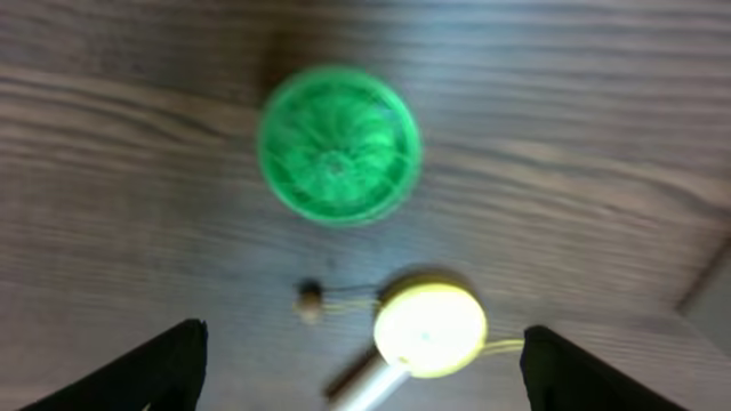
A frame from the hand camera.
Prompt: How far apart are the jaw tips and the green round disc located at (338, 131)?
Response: 5.9 cm

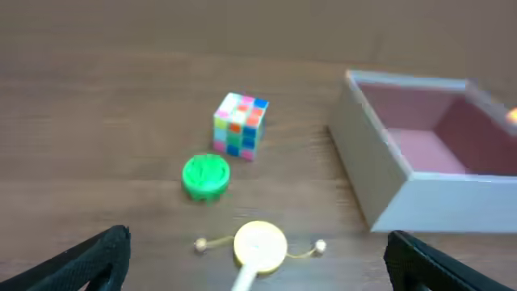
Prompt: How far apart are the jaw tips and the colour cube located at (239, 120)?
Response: 22.6 cm

